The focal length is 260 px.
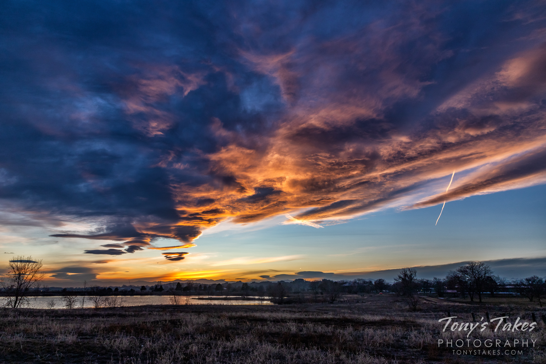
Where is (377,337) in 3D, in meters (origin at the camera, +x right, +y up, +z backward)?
(8.48, -12.64, -20.75)

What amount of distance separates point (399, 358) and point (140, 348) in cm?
1631

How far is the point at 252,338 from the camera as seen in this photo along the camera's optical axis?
20.2 m

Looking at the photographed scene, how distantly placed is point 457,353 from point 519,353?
3.62 m

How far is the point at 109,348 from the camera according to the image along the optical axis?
16.0 metres

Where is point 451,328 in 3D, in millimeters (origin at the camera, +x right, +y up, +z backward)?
(16745, -13686, -23938)

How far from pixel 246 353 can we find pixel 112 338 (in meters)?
10.4

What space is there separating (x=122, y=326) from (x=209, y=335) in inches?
409

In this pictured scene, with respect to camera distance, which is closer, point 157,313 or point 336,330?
point 336,330

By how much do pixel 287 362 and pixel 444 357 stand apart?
10.1 m

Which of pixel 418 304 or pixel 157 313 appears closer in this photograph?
pixel 157 313

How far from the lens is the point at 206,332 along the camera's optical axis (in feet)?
75.2

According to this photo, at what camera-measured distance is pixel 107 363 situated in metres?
13.2

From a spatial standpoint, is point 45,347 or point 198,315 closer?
point 45,347

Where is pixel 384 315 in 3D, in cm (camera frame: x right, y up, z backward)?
(1937, -2329, -4447)

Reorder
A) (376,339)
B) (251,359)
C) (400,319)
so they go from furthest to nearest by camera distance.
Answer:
1. (400,319)
2. (376,339)
3. (251,359)

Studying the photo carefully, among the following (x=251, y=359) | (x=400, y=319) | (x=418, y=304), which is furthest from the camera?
(x=418, y=304)

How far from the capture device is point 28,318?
28.3m

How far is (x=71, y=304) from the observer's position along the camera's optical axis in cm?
7519

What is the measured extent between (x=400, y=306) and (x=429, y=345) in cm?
6059

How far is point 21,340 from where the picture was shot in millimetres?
15477

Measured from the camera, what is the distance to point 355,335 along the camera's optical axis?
2258 centimetres

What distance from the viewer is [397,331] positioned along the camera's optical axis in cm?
2456
